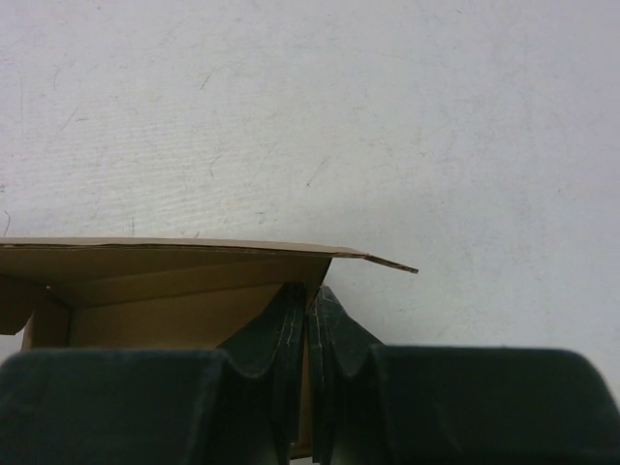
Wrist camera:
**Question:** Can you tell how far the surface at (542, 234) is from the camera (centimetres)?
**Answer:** ~22.5 centimetres

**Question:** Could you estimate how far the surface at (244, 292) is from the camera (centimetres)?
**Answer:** ~20.2 centimetres

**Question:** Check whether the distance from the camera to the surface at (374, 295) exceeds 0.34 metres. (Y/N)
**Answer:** N

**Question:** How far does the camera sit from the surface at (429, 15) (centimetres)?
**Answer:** ~28.9 centimetres

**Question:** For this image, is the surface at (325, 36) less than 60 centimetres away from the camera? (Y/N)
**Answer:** Y

